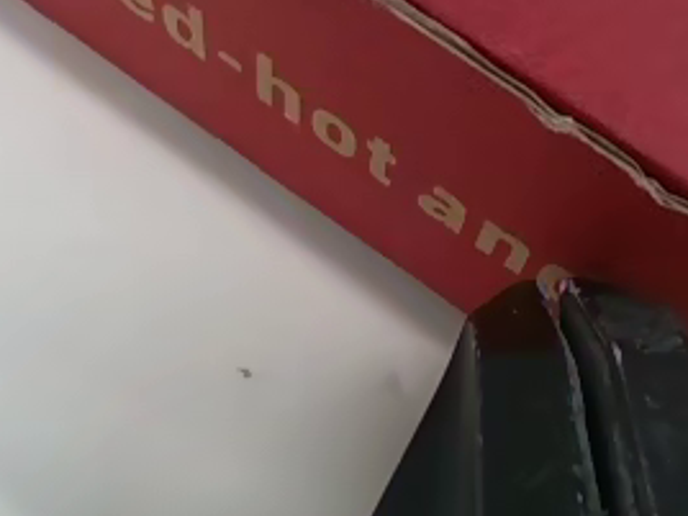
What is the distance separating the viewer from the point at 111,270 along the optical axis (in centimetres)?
12.8

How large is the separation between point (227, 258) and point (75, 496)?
33 mm

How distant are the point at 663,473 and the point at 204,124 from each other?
83mm

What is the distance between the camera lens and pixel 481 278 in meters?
0.112

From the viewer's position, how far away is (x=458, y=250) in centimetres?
11.0

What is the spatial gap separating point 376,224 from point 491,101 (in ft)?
0.124

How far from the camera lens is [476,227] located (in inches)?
4.09

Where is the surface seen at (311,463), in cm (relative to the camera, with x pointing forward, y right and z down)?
(11.9, -0.3, 2.4)

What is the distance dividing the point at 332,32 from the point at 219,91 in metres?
0.029

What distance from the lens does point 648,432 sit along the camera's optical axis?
0.069 metres

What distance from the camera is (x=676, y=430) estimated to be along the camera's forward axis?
0.070m

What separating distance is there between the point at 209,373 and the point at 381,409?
0.021 metres

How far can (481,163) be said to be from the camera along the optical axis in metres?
0.093

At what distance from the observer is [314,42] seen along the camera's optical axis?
9.6cm

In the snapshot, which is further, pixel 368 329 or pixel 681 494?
pixel 368 329

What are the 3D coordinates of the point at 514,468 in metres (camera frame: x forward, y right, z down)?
(0.066, 0.011, 0.014)

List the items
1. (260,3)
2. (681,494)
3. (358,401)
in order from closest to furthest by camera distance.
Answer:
(681,494) < (260,3) < (358,401)

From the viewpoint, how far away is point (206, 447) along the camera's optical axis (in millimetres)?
119

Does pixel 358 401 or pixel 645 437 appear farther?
pixel 358 401

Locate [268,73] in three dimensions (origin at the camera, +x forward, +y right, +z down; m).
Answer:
(0.107, -0.008, -0.019)

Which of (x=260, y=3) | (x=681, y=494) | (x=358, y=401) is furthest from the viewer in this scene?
(x=358, y=401)
